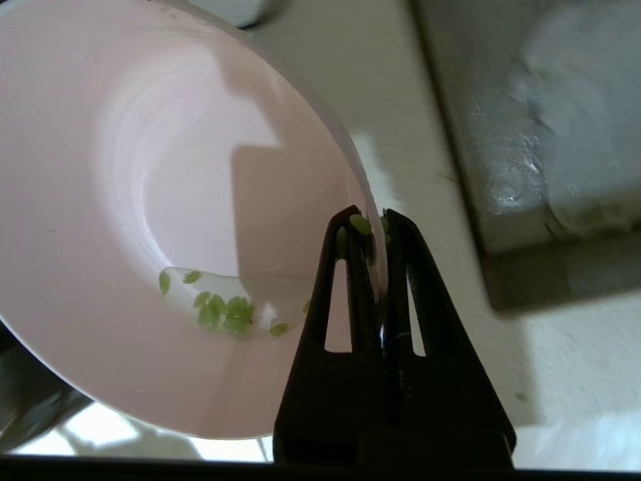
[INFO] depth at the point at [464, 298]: 15 in.
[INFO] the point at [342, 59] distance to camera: 15 in.
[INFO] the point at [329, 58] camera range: 15 in.
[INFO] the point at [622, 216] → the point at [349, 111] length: 11 in.
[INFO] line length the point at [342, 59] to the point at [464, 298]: 9 in.
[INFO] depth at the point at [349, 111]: 15 in.
